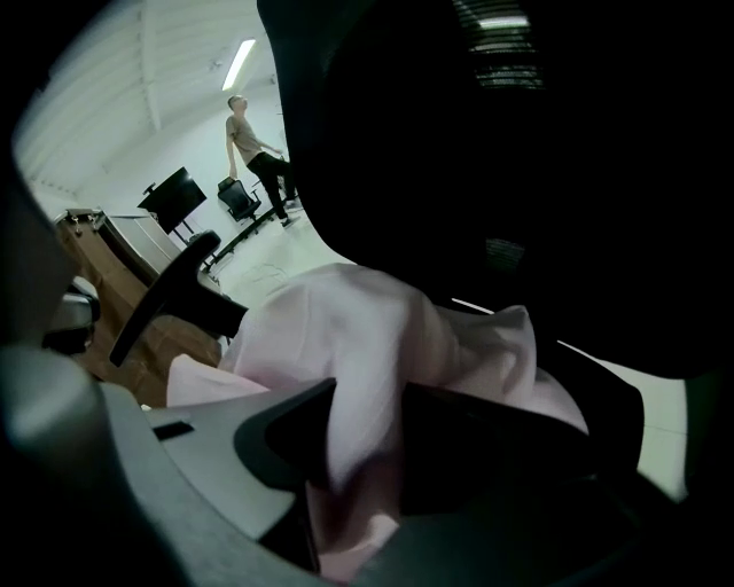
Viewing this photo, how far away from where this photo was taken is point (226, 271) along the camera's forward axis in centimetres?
209.5

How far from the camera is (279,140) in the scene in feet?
9.026

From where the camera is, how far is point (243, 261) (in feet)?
6.524

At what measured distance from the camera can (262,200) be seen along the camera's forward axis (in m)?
2.946

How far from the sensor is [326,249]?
1336 millimetres

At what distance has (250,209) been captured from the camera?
2.468 meters

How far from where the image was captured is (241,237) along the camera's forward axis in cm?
290.0

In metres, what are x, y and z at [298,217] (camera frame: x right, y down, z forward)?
(-0.970, -1.073, 2.242)

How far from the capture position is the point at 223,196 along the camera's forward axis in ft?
7.753

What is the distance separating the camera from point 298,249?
1.531 meters
